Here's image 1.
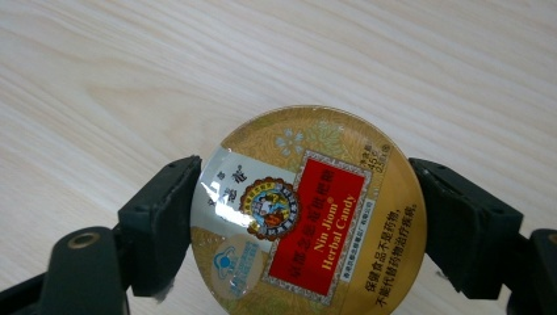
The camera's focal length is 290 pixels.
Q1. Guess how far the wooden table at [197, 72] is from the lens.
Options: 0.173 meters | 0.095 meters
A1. 0.173 meters

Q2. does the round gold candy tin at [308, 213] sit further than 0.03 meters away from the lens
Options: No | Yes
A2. Yes

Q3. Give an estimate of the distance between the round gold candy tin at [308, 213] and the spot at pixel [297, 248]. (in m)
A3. 0.009 meters.

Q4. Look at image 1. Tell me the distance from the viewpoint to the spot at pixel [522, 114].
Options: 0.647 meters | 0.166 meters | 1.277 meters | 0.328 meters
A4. 0.166 meters

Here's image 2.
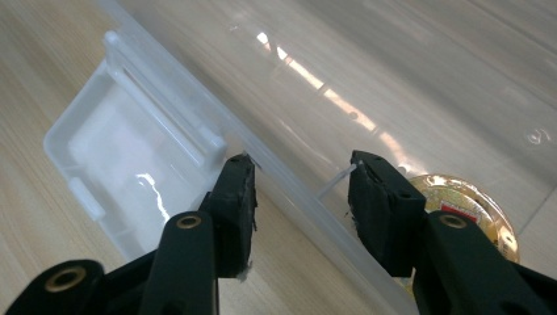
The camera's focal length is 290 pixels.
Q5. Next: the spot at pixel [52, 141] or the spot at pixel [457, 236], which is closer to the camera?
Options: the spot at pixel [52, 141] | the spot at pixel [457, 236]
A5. the spot at pixel [457, 236]

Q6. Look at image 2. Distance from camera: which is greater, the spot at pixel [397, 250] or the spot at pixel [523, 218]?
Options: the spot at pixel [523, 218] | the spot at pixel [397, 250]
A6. the spot at pixel [523, 218]

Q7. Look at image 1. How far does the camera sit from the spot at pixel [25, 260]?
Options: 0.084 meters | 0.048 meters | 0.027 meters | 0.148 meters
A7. 0.148 meters

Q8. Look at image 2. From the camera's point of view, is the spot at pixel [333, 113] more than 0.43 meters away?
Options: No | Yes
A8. No

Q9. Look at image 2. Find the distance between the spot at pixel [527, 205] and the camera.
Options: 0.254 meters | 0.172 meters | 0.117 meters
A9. 0.172 meters

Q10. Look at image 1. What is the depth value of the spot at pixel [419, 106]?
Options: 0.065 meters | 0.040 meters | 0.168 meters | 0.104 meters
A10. 0.168 meters

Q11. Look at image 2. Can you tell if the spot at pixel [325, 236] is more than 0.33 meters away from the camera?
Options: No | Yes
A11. No

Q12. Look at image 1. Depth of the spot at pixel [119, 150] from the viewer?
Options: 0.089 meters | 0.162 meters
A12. 0.162 meters

